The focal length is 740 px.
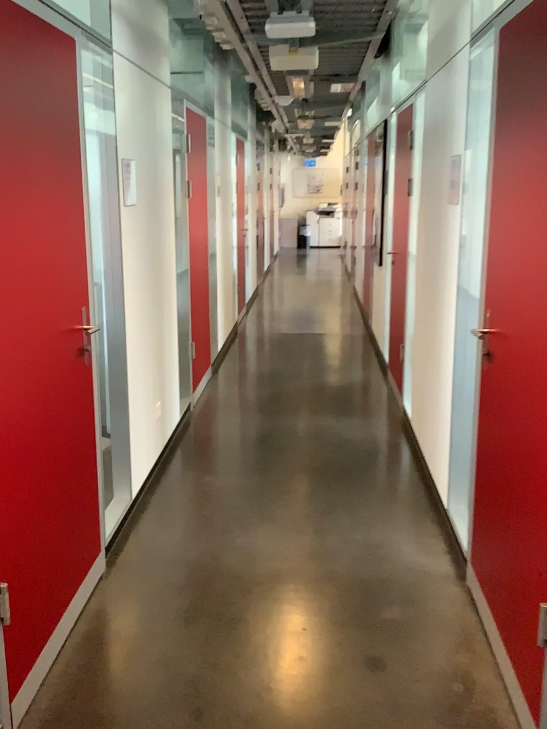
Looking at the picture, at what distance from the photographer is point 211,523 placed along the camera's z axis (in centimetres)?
357

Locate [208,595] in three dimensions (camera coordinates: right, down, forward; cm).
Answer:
(-26, 91, 295)

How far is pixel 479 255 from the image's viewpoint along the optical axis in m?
2.77

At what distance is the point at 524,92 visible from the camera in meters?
2.16

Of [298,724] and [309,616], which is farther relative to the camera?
[309,616]

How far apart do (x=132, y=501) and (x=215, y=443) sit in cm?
95

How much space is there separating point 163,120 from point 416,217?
5.20 feet

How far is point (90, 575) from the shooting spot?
294 centimetres

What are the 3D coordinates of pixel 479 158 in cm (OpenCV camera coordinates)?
(77, -77, 275)

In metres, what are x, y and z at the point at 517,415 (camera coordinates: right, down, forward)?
(0.75, 0.16, 2.31)

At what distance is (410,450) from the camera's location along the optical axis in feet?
14.8

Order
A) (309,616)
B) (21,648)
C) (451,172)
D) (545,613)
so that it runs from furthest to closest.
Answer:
(451,172) → (309,616) → (21,648) → (545,613)

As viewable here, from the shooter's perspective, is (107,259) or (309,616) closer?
(309,616)

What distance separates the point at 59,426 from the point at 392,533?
1699 millimetres

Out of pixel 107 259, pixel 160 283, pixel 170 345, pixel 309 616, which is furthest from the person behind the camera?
pixel 170 345

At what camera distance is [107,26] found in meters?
3.08

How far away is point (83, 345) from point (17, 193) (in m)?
0.76

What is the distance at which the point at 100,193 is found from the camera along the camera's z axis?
3.02 metres

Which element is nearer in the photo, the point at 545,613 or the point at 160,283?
the point at 545,613

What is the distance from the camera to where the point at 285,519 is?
11.8ft

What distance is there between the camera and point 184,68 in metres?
4.65

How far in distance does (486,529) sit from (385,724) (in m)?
0.77

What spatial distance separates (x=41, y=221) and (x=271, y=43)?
1953 millimetres
